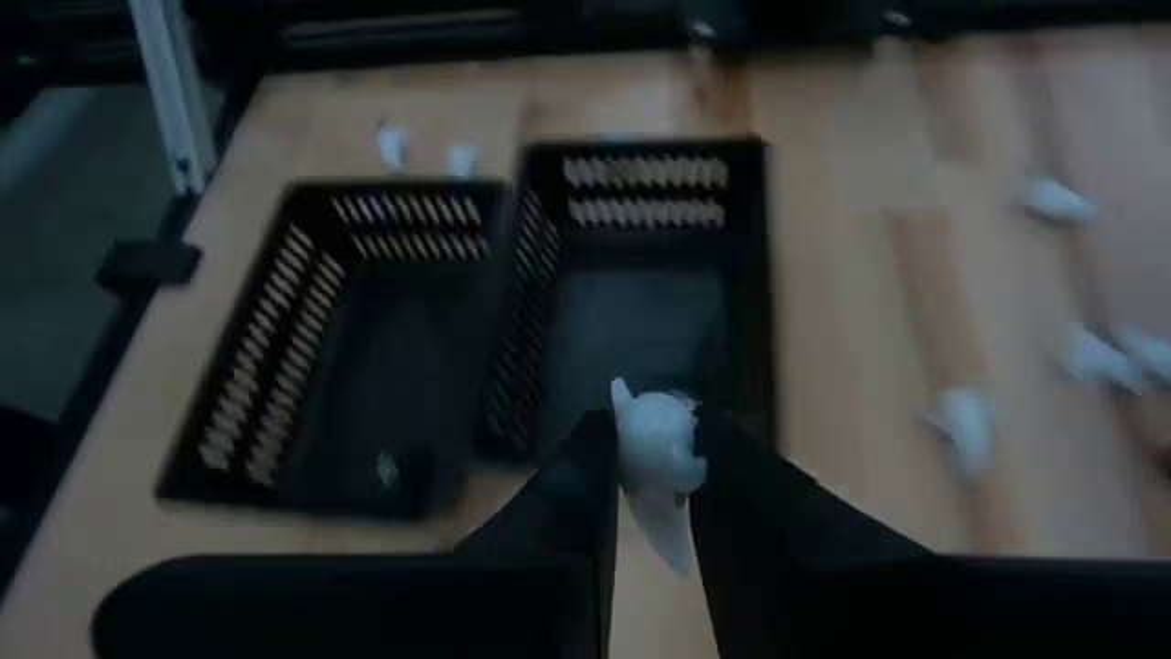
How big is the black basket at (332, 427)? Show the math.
Actual span ≈ 15.0 cm
Opposite edges: (321, 511), (354, 183)
Span in pixels = √((354 − 321)² + (511 − 183)²) = 330 px
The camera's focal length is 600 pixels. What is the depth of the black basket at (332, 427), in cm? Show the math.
Distance from the camera = focal length × actual span ÷ span in pixels = 600 × 15.0 ÷ 330 = 27.3 cm
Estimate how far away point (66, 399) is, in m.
0.311
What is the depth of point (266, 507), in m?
0.238
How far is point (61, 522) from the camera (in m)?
0.278
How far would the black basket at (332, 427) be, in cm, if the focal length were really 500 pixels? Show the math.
Distance from the camera = focal length × actual span ÷ span in pixels = 500 × 15.0 ÷ 330 = 22.7 cm
